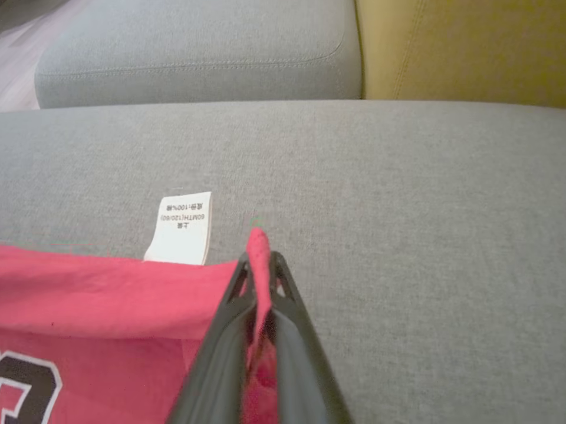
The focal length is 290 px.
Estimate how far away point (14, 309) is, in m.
0.155
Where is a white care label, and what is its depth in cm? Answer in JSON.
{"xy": [181, 229], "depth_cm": 20.4}
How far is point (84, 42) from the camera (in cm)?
46.9
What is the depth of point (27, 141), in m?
0.294
